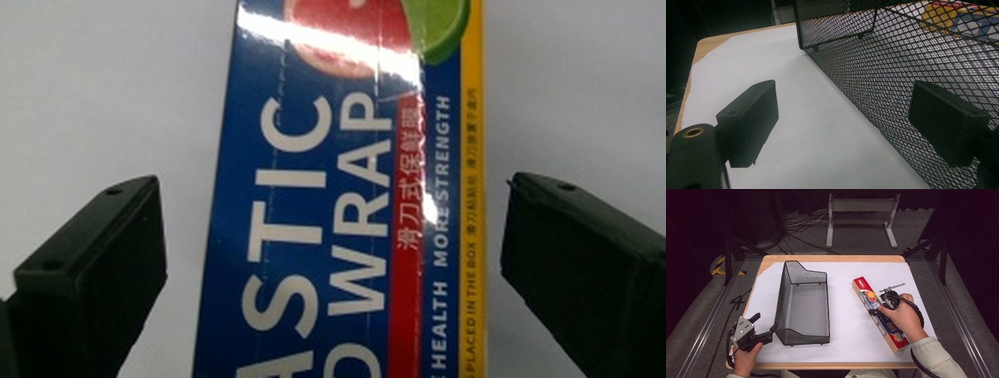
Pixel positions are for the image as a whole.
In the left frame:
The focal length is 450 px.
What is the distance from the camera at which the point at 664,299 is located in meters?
0.067

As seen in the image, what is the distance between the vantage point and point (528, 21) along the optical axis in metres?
0.149

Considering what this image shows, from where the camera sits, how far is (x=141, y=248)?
0.081 metres

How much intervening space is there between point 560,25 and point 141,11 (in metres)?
0.144

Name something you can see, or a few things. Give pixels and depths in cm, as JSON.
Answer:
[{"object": "box", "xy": [345, 127], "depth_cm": 8.8}]

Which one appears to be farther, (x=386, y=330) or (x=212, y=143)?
(x=212, y=143)

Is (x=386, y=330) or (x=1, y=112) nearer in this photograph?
(x=386, y=330)

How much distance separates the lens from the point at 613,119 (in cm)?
14.3

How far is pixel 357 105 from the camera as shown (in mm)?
88

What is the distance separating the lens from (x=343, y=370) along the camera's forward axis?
0.080 meters

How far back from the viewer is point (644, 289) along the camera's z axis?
0.067 m

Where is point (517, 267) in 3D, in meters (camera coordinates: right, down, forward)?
(0.037, 0.016, 0.095)

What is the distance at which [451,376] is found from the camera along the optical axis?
0.258ft

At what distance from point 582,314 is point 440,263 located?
24 millimetres

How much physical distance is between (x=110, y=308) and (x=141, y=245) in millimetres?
14

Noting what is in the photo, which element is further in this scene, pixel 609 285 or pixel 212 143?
pixel 212 143

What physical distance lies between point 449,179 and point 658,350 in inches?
1.52

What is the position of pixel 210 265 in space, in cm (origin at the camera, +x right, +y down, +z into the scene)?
(-2.4, 1.5, 8.6)
